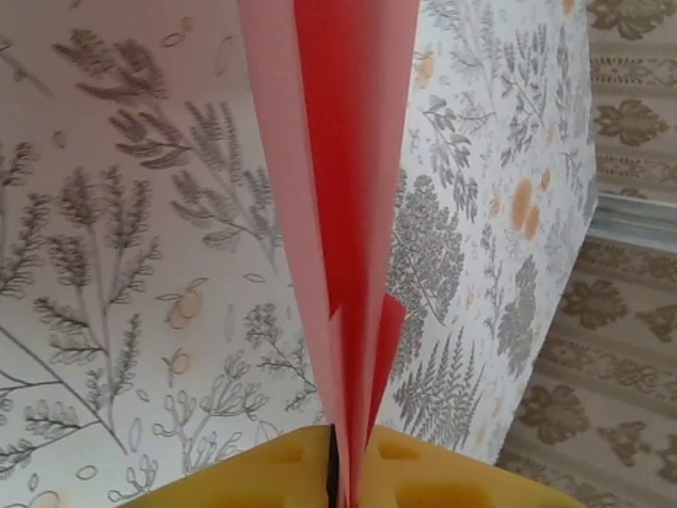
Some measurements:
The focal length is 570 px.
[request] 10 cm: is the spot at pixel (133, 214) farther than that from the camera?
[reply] yes
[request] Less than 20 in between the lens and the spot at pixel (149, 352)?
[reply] yes
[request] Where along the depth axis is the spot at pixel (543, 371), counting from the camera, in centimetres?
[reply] 64.7 cm from the camera.
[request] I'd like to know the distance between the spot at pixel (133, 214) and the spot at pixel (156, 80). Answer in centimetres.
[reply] Straight line: 3.8 cm.
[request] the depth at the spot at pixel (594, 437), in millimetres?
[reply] 589 mm or so.
